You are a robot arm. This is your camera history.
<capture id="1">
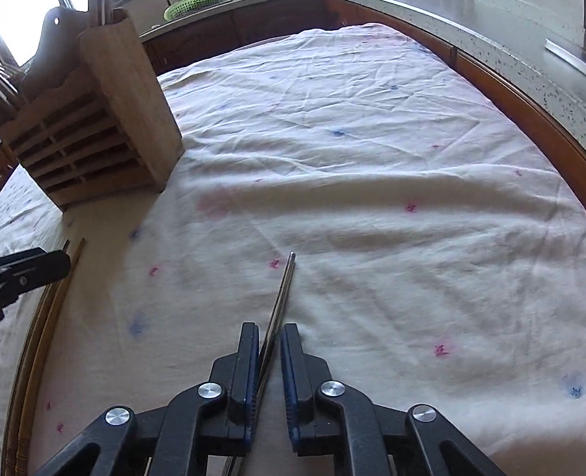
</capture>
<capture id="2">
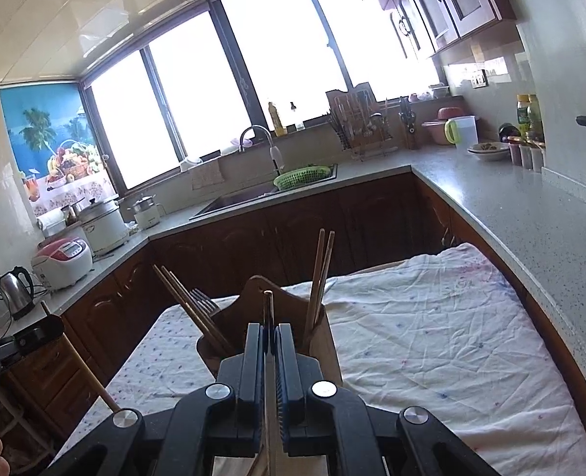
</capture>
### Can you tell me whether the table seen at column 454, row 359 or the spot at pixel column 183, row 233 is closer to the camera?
the table seen at column 454, row 359

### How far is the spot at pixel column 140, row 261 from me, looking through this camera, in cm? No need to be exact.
148cm

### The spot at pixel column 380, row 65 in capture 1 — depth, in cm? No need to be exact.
30cm

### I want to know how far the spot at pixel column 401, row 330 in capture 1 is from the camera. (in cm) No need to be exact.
12cm

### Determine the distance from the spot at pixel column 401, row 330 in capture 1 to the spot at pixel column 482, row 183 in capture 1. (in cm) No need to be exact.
11cm

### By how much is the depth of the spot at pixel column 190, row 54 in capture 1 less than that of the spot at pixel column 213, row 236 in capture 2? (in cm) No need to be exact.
47cm

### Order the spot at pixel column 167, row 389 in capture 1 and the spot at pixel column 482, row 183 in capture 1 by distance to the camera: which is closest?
the spot at pixel column 167, row 389 in capture 1

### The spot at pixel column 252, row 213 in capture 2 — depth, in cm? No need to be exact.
143cm

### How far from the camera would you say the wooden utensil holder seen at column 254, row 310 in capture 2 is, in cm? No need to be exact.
35cm

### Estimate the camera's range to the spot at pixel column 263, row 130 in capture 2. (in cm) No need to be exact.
166cm

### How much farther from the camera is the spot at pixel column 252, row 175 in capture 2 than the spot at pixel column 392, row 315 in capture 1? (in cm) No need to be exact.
176cm

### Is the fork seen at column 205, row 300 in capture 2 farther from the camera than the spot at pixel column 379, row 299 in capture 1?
yes

